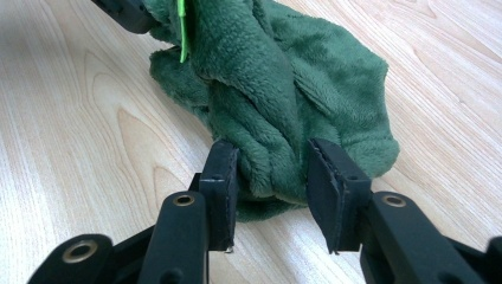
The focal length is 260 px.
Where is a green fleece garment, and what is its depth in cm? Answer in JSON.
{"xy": [277, 79], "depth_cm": 10.1}
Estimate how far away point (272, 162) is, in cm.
11.8
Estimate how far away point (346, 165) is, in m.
0.080
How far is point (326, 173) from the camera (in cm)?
8.2
